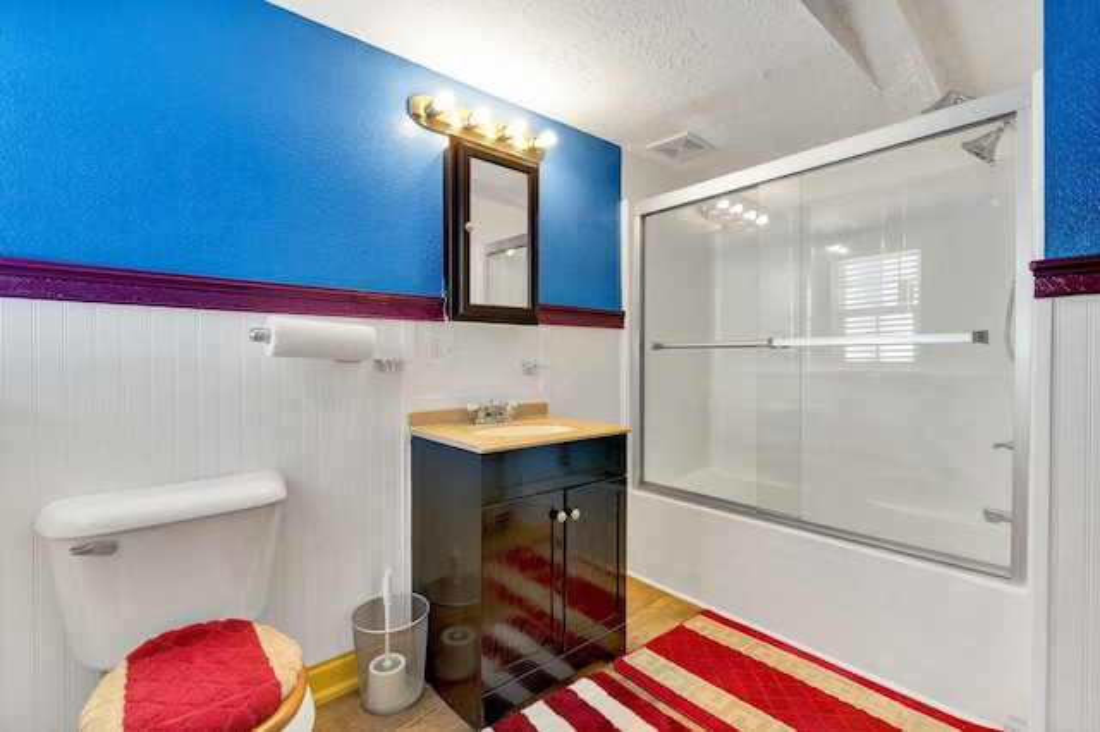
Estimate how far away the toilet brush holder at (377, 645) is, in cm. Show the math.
Edge pixels: (391, 595), (401, 711)
Physical span ≈ 38.0 cm
Apparent span = sqrt((401 - 391)^2 + (711 - 595)^2) = 116 px
Focal length ≈ 500 px
Distance = focal length * physical span / apparent span = 500 * 38.0 / 116 = 163.8 cm
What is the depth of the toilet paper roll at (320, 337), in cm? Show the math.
Edge pixels: (267, 335), (376, 344)
Physical span ≈ 32.2 cm
Apparent span = sqrt((376 - 267)^2 + (344 - 335)^2) = 109 px
Distance = focal length * physical span / apparent span = 500 * 32.2 / 109 = 147.7 cm
